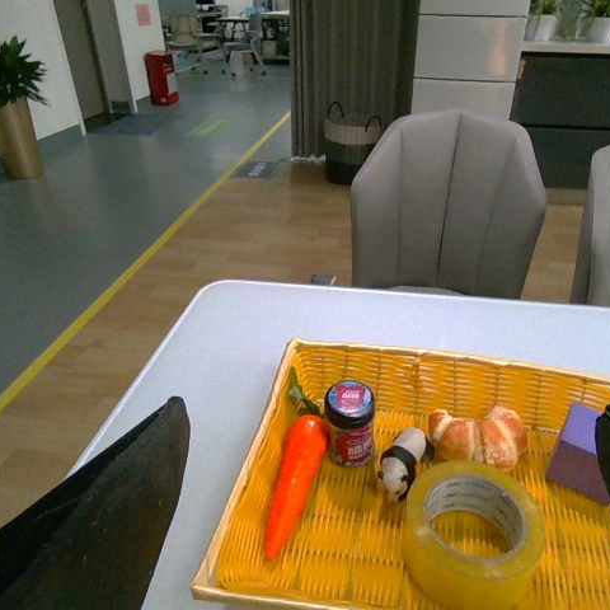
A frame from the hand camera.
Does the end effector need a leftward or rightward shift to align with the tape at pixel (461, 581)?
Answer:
Should be right.
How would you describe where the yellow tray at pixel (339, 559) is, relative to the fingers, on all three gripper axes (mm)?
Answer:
Shift 9 millimetres left, 321 millimetres down and 184 millimetres forward.
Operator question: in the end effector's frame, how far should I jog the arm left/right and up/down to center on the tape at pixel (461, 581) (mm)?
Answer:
To center the tape at pixel (461, 581) on the tool axis, the gripper moves 80 millimetres right and 284 millimetres down.
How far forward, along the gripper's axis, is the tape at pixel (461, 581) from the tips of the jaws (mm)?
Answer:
Around 142 millimetres forward.
